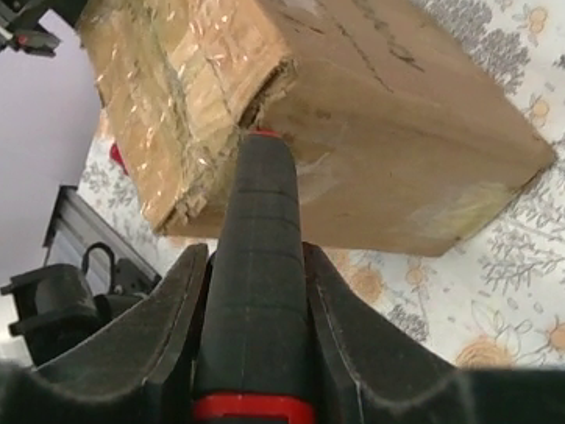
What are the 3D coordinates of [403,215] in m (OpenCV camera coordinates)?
(0.064, 0.002, 0.328)

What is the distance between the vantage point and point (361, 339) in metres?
0.09

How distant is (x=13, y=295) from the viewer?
54.2 cm

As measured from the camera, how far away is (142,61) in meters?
0.28

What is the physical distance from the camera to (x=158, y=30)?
0.27m

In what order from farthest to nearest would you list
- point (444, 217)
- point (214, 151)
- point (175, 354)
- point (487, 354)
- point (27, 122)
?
point (27, 122), point (487, 354), point (444, 217), point (214, 151), point (175, 354)

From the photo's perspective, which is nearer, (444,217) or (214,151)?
(214,151)

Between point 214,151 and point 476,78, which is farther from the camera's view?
point 476,78

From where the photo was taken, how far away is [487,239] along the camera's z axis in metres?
0.39

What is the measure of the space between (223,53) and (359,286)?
265 mm

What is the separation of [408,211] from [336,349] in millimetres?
248

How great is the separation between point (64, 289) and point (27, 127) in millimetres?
335

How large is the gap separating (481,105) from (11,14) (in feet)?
0.80

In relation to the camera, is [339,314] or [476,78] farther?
[476,78]

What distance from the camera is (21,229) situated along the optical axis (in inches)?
33.35

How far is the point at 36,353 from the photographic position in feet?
1.74

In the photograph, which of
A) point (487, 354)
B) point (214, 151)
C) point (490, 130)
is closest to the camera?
point (214, 151)

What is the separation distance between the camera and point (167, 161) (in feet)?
0.80

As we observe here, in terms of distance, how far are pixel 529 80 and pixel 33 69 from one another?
629 millimetres

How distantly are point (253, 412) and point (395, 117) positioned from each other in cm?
17.3

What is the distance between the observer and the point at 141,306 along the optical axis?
0.10 meters

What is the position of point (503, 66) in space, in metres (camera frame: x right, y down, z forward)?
(0.141, -0.094, 0.391)

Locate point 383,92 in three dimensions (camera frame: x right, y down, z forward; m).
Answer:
(0.038, -0.046, 0.233)
